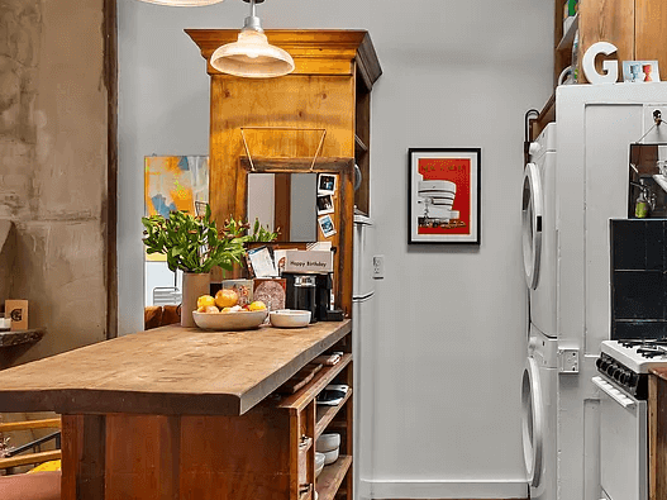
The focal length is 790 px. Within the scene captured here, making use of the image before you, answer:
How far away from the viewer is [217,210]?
3.67 m

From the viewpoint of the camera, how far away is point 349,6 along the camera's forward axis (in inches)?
165

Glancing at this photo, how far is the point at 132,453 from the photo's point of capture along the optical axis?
2.24 metres

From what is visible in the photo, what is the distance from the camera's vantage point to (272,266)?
3553mm

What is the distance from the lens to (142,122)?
4.29m

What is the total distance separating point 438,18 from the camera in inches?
161

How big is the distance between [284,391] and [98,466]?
53 cm

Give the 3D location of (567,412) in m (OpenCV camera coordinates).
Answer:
(0.97, 0.67, 3.12)

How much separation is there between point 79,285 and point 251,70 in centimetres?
168

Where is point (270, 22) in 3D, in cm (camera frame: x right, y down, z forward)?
(-31, -120, 427)

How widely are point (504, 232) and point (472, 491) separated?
1.37m

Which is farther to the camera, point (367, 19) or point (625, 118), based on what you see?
point (367, 19)

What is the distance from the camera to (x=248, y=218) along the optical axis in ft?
11.8

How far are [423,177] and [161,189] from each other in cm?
135

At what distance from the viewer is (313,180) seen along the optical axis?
3.55 metres

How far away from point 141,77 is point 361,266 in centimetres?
162

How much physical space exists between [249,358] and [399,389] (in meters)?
2.04

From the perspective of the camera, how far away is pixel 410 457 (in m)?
4.10

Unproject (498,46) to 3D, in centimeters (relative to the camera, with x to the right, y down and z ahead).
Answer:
(87, -107, 406)

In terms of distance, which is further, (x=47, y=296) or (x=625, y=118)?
(x=47, y=296)
